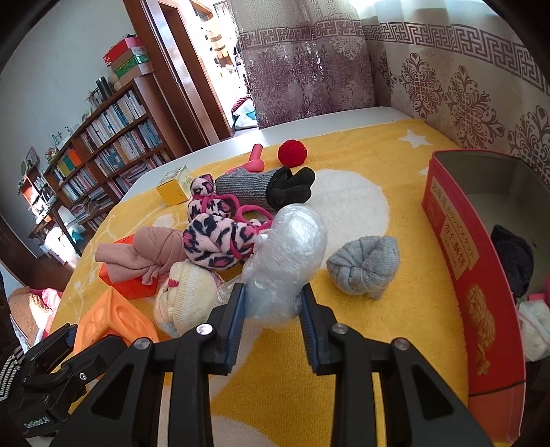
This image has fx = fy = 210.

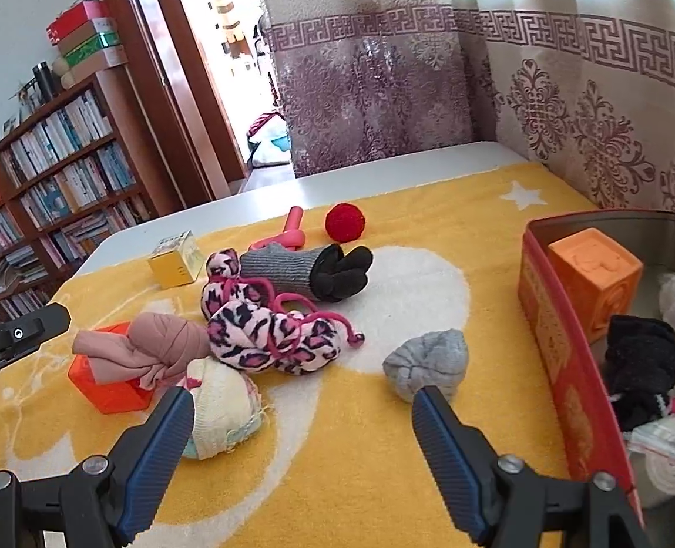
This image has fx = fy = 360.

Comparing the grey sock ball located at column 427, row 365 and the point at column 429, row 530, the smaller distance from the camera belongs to the point at column 429, row 530.
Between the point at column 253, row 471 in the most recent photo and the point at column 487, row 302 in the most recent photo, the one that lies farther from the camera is the point at column 487, row 302 in the most recent photo.
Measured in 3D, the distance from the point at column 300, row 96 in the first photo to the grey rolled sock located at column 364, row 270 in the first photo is 58.1 cm.
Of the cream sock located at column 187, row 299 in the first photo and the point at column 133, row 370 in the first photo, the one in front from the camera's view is the point at column 133, row 370 in the first photo.
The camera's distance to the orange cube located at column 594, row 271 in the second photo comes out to 18.9 cm.
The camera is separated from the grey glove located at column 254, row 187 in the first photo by 20.7 cm.
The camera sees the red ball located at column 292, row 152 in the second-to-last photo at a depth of 27.8 cm.
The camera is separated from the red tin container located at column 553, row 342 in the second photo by 18.7 cm.
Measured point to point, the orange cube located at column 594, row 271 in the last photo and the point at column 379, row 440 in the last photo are 17.2 cm apart.
